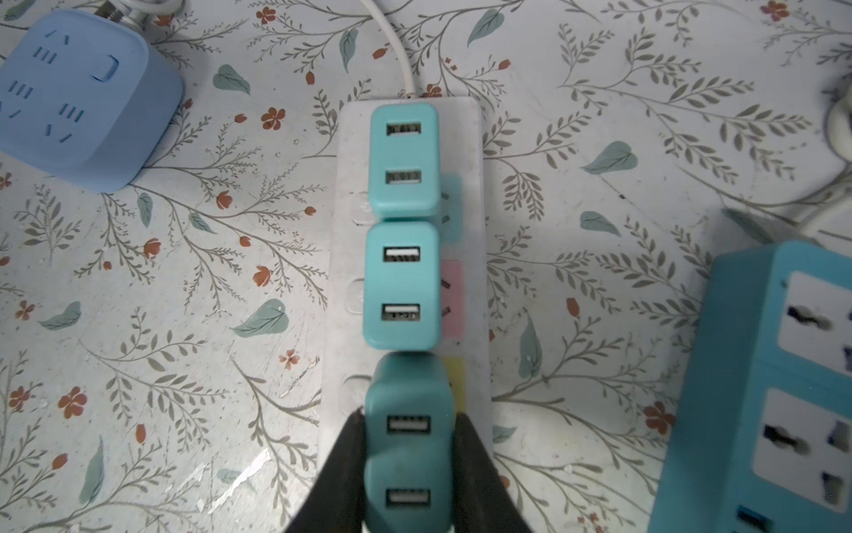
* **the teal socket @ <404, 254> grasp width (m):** 0.025
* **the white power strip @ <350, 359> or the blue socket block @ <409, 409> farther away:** white power strip
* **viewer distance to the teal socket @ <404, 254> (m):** 0.101
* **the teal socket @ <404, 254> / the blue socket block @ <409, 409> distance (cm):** 4.4
